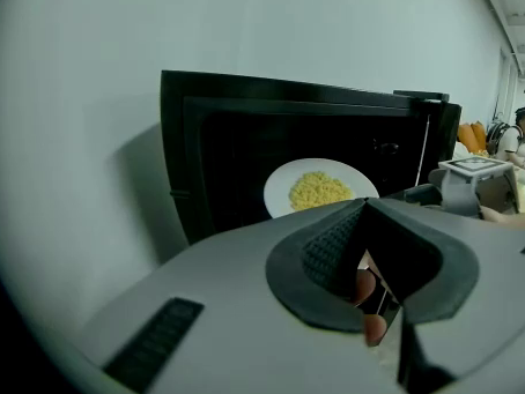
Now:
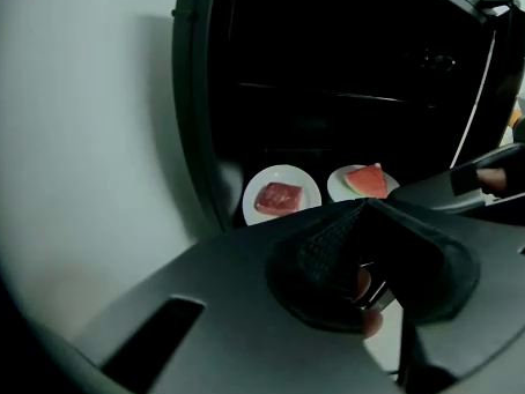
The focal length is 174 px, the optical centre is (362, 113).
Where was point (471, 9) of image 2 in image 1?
[406, 112]
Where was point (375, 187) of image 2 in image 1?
hidden
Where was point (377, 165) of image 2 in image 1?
hidden
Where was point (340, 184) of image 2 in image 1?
hidden
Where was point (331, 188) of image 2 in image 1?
hidden
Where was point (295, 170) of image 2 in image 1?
hidden
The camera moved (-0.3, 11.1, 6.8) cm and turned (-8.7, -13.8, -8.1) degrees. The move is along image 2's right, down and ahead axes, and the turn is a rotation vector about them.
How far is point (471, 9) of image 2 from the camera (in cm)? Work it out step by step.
Same point in image 1: (406, 112)
Lens distortion: too large to triangulate
Estimated depth ≈ 19.2 cm
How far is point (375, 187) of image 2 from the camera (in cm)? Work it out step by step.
Same point in image 1: hidden, so can't triangulate
Estimated depth ≈ 31.0 cm
